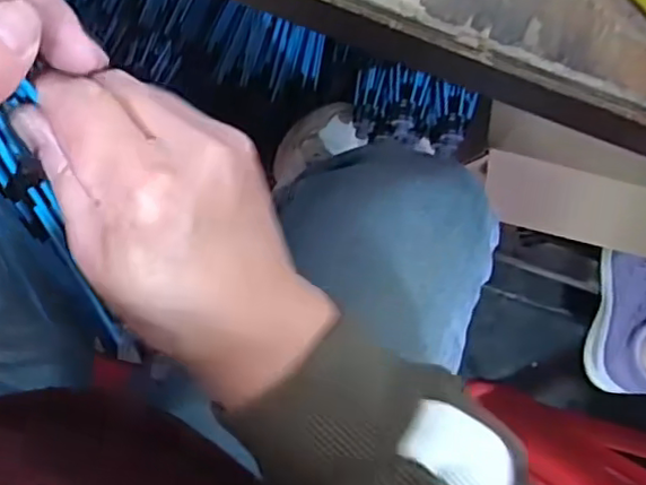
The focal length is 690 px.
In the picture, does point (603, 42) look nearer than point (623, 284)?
Yes

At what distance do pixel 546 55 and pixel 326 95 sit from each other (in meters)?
0.619

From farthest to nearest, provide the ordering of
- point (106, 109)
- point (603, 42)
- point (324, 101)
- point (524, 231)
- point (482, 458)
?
1. point (524, 231)
2. point (324, 101)
3. point (603, 42)
4. point (482, 458)
5. point (106, 109)

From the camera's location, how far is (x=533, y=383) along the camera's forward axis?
1.316 metres

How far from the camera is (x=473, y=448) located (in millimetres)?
253

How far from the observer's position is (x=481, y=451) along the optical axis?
0.835 ft

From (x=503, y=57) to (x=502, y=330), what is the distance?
0.975 meters

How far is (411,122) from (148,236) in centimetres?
62.8

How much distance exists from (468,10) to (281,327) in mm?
150

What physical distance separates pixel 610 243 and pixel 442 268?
585mm

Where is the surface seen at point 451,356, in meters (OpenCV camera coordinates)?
(0.073, 0.067, 0.437)

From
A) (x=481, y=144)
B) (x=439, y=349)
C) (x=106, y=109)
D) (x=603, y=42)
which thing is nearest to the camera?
(x=106, y=109)

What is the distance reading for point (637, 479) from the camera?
0.943 metres

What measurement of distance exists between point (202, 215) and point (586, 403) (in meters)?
1.208

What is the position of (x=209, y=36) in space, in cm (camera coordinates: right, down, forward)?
(-14.5, -26.0, 83.5)

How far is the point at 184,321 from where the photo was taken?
0.704 ft

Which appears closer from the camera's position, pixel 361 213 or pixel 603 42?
pixel 603 42

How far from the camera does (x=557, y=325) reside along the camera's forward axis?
1.226 m

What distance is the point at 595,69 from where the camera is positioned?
30.2 centimetres

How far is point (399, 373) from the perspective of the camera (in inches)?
10.13

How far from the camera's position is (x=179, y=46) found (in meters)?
0.810

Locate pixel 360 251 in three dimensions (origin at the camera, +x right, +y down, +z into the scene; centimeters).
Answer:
(2.0, 0.4, 42.5)

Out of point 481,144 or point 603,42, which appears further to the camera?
point 481,144
